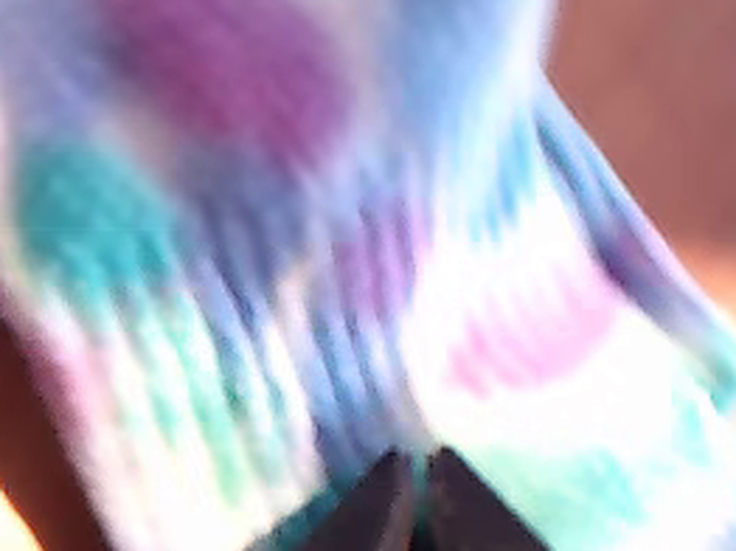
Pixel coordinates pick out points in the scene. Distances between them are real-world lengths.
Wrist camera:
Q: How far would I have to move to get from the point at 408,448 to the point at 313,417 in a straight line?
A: Approximately 13 mm
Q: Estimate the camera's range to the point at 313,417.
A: Approximately 138 mm
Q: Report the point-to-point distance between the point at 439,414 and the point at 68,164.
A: Approximately 51 mm
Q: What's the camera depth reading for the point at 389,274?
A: Approximately 144 mm
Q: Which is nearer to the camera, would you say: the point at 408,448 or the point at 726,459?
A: The point at 408,448
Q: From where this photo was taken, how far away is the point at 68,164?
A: Approximately 134 mm
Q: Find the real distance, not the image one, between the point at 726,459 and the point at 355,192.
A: Approximately 68 mm
